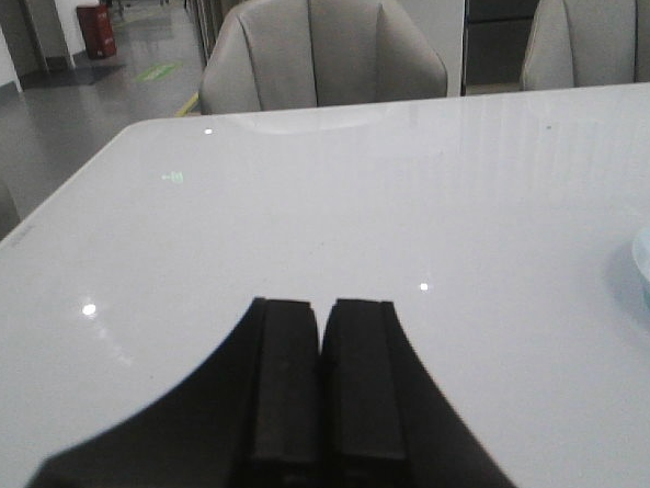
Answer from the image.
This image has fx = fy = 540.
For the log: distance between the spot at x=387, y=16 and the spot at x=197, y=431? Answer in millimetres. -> It comes to 1118 mm.
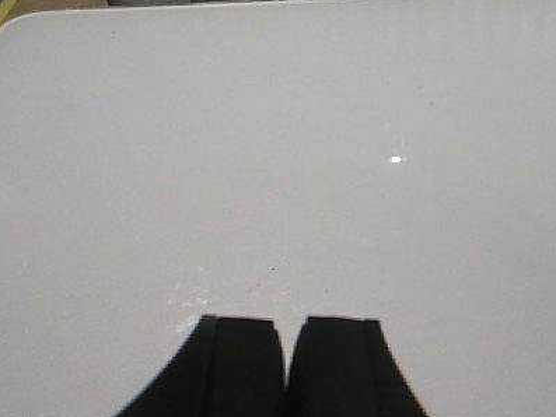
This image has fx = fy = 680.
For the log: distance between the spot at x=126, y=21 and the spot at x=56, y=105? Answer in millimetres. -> It comes to 182 mm.
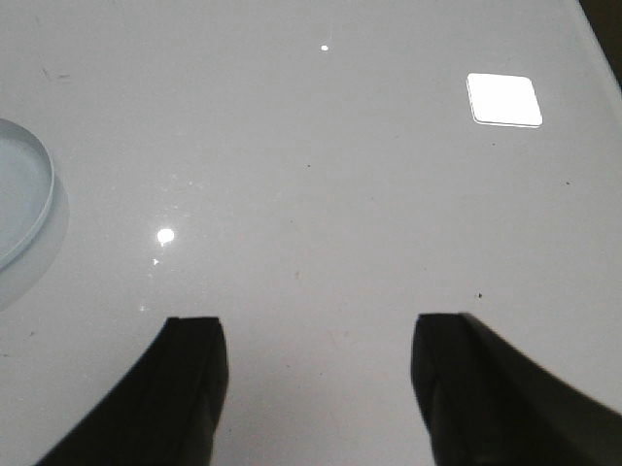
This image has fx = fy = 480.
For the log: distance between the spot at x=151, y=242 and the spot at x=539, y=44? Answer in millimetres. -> It comes to 512 mm.
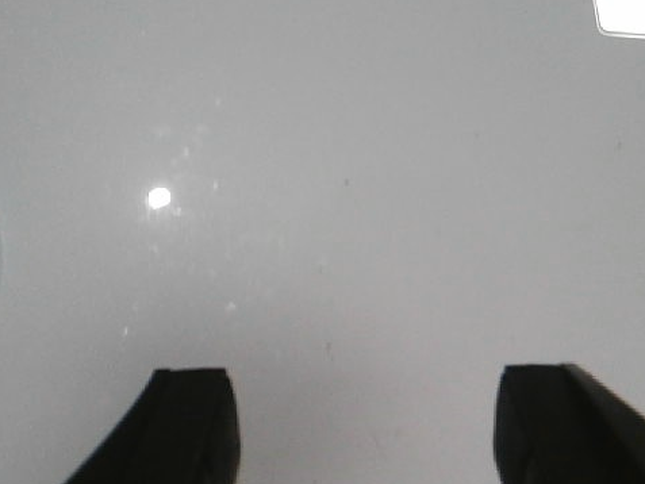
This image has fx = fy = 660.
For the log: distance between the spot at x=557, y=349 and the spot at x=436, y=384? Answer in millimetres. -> It comes to 77 mm.
